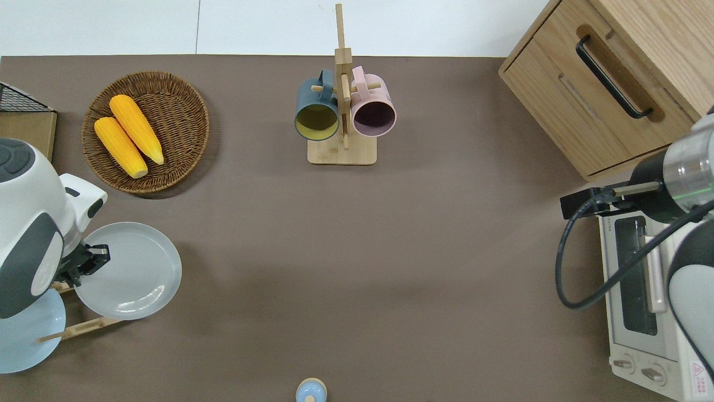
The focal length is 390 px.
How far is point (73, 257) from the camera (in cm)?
54.0
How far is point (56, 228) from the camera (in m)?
0.418
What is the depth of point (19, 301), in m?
0.381
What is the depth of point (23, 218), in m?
0.387
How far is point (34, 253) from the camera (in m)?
0.386
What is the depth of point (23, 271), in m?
0.376
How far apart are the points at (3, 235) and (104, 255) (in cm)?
25.6
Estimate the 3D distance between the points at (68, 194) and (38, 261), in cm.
16.6
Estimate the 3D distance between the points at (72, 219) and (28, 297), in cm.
12.6
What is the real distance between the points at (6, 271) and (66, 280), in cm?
29.6
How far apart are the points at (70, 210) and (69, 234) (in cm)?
3.0
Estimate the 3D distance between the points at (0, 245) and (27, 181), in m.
0.064
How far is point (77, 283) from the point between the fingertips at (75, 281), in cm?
2.0
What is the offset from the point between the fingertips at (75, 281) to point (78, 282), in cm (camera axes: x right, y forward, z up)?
1.6, -1.5, 0.1
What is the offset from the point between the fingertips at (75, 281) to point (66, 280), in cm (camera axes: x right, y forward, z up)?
1.6, -4.0, 1.0
